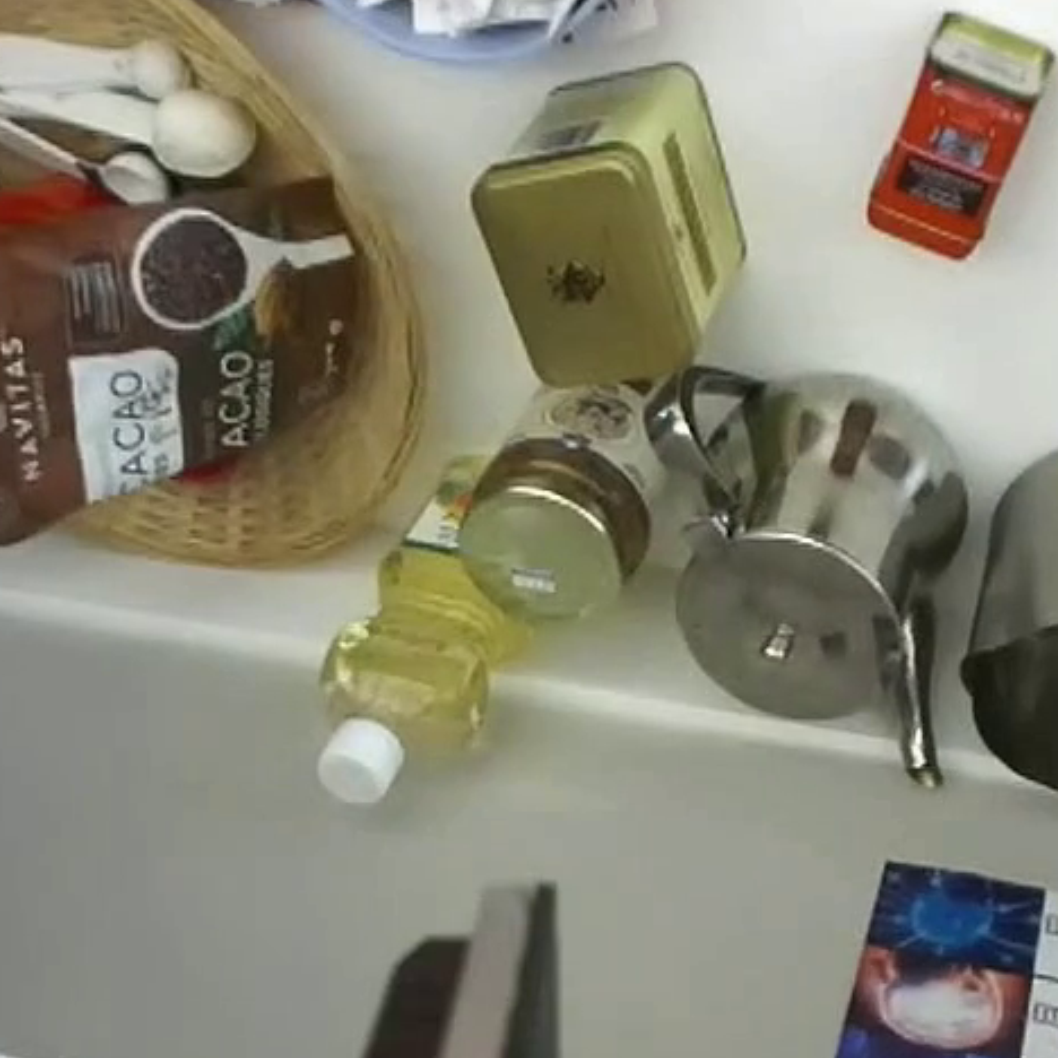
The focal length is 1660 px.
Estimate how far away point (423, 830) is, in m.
0.715
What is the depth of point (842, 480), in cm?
65.6
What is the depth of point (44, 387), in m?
0.669
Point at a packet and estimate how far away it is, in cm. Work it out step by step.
Pixel: (132, 328)
Opposite edges: (121, 209), (165, 477)
Size in pixels = √((165 - 121)² + (477 - 209)²) = 272 px
True size ≈ 11.6 cm
Distance = focal length × true size / size in pixels = 1660 × 11.6 / 272 = 70.8 cm
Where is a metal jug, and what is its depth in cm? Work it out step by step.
Pixel: (835, 487)
Opposite edges: (783, 716), (819, 376)
Size in pixels = √((819 - 783)² + (716 - 376)²) = 342 px
True size ≈ 14.5 cm
Distance = focal length × true size / size in pixels = 1660 × 14.5 / 342 = 70.4 cm
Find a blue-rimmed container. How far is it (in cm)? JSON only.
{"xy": [514, 39], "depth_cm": 59.0}
